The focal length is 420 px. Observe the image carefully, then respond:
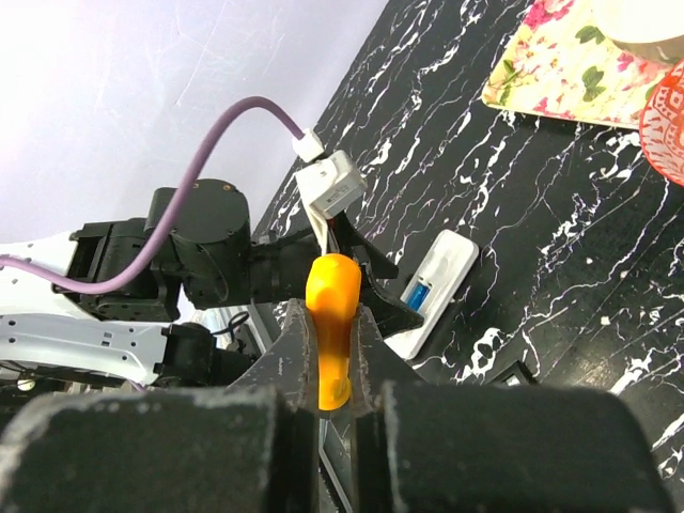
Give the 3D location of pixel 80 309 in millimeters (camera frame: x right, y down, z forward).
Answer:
(-214, 39, 335)

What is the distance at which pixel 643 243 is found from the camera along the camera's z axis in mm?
297

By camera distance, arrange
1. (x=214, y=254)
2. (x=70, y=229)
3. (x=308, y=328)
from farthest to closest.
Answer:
1. (x=70, y=229)
2. (x=214, y=254)
3. (x=308, y=328)

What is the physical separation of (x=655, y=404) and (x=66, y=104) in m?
0.787

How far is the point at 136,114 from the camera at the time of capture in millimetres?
670

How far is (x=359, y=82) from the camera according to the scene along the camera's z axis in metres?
0.695

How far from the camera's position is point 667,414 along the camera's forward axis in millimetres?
256

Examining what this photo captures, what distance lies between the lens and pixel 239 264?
314 millimetres

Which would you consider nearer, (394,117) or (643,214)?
(643,214)

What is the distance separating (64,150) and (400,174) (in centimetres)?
53.0

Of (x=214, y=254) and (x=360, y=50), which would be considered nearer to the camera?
(x=214, y=254)

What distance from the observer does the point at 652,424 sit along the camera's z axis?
0.851ft

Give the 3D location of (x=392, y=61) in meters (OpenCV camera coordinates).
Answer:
(0.071, -0.306, 0.638)

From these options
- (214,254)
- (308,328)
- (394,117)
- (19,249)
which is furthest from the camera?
(394,117)

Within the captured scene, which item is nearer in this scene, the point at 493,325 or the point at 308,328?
the point at 308,328

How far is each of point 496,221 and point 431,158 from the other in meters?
0.136

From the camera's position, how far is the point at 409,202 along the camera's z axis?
50.0 cm

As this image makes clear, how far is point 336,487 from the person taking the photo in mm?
431

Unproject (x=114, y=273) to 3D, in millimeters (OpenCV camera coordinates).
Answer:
(-175, 9, 315)

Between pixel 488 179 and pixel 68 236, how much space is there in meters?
0.386

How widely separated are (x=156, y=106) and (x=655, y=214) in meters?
0.689

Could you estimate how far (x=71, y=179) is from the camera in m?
0.673

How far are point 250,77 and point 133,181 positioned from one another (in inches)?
10.60
